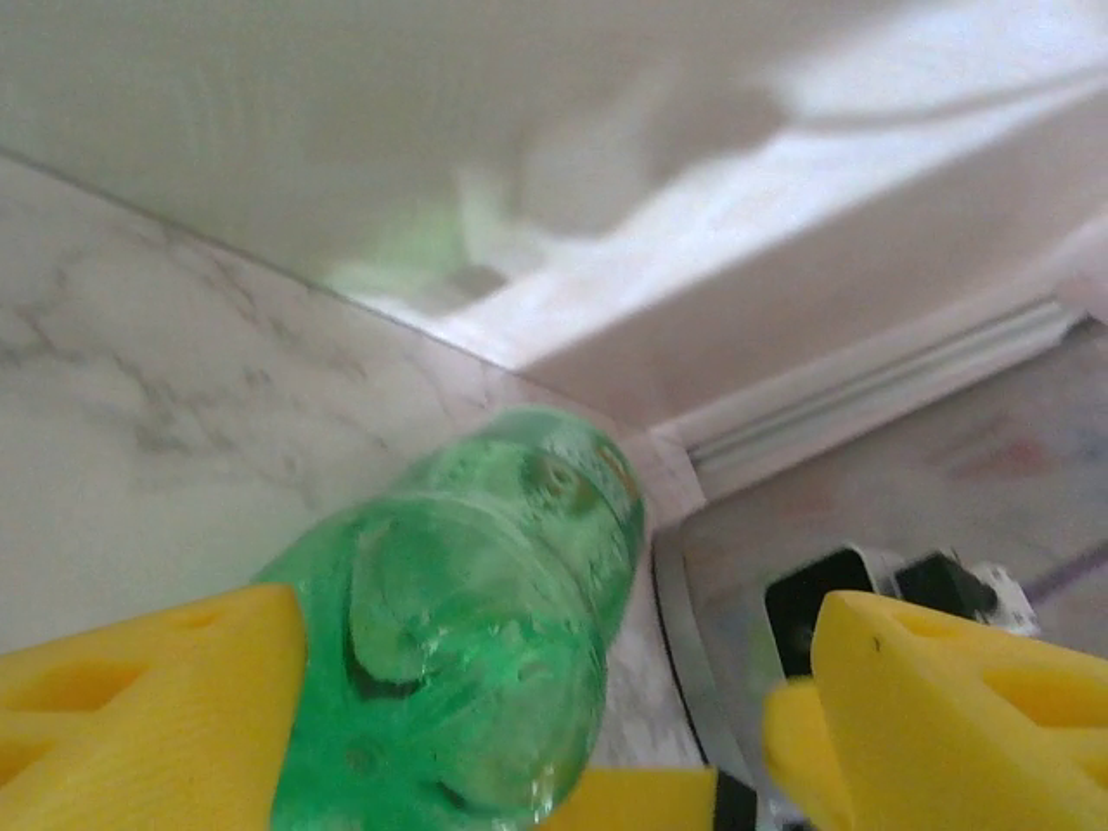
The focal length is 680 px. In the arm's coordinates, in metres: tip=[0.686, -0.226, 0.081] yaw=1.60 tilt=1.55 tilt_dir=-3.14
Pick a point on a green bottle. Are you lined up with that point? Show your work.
Green bottle: pixel (452, 653)
Going straight down, the gripper lands at: (413, 678)
Error right in the image ≈ 0.002 m
Error up in the image ≈ 0.005 m
Image right, in the arm's axes = (cos(yaw), sin(yaw)) = (cos(1.60), sin(1.60)) = (-0.029, 1.000)
Image up, in the arm's axes = (-sin(yaw), cos(yaw)) = (-1.000, -0.029)
Move = error right × image right + error up × image up = 0.002 × (-0.029, 1.000) + 0.005 × (-1.000, -0.029) = (-0.005, 0.002) m
Goal = tip + move = (0.686, -0.226) + (-0.005, 0.002) = (0.681, -0.224) m
Length of the move = √((-0.005)² + 0.002²) = 0.005 m
Lined up (within 0.02 m)? 0.005 < 0.02, so yes
